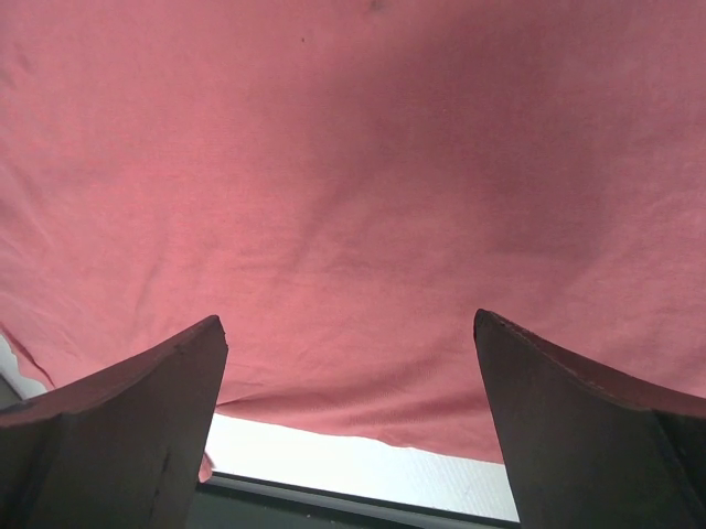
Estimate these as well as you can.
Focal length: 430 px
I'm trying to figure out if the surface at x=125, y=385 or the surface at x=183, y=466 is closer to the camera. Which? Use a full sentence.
In the comparison between the surface at x=125, y=385 and the surface at x=183, y=466, the closer to the camera is the surface at x=125, y=385.
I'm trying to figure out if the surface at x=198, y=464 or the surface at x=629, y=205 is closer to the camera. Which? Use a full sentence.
In the comparison between the surface at x=198, y=464 and the surface at x=629, y=205, the closer to the camera is the surface at x=198, y=464.
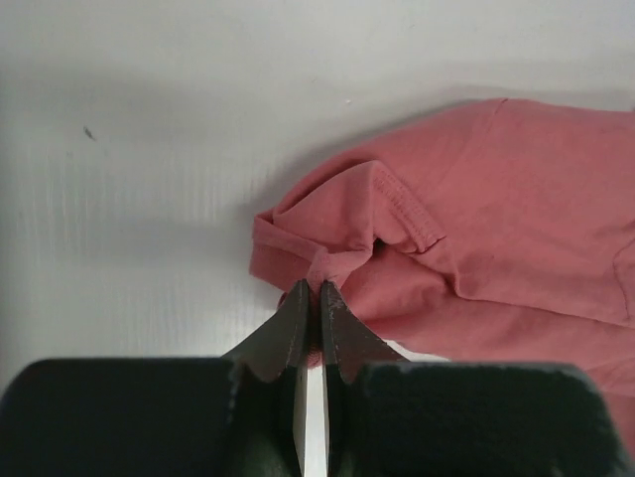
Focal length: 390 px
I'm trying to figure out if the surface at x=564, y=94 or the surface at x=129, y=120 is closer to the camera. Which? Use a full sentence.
In the comparison between the surface at x=564, y=94 and the surface at x=129, y=120, the closer to the camera is the surface at x=129, y=120.
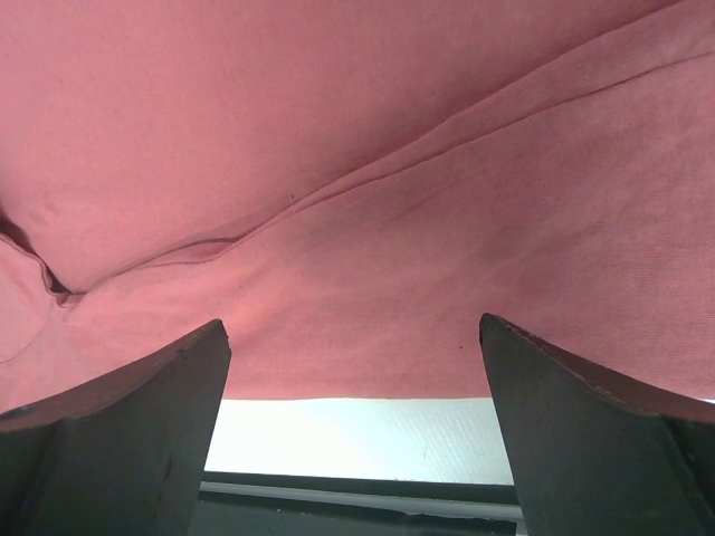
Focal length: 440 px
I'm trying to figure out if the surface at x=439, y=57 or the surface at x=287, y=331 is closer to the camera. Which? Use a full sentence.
In the comparison between the surface at x=439, y=57 and the surface at x=287, y=331, the closer to the camera is the surface at x=439, y=57.
